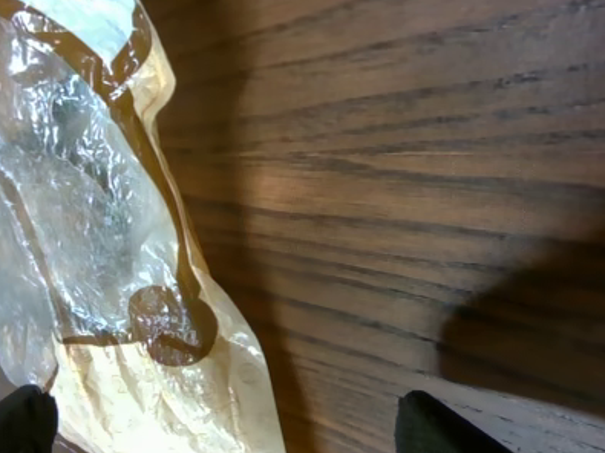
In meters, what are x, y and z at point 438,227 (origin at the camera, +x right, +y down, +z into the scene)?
(0.023, 0.000, 0.091)

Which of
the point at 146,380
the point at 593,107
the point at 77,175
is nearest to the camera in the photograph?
the point at 593,107

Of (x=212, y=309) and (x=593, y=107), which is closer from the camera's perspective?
(x=593, y=107)

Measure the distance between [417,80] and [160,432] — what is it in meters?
0.100

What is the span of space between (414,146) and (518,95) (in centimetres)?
1.7

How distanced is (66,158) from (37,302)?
45 mm

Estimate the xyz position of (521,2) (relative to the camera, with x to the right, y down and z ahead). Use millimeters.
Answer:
(29, -30, 72)

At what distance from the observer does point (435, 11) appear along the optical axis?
77mm

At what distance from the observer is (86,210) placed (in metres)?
0.097

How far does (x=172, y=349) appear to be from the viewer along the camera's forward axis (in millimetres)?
109

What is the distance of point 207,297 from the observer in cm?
10.4

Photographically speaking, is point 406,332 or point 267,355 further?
point 267,355

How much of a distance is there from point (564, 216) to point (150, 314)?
80 mm

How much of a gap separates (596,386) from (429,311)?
1.12 inches

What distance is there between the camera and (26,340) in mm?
127

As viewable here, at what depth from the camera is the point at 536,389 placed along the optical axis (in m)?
0.094

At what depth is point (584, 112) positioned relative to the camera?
74mm

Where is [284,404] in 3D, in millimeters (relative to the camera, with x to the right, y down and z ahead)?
(-5, 49, 135)

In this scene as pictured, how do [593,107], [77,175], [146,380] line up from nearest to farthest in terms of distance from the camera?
[593,107]
[77,175]
[146,380]

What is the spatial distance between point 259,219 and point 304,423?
2.32 inches

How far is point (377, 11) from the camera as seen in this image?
0.082 meters

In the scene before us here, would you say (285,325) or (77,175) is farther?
(285,325)

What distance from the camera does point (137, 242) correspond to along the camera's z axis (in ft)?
0.322
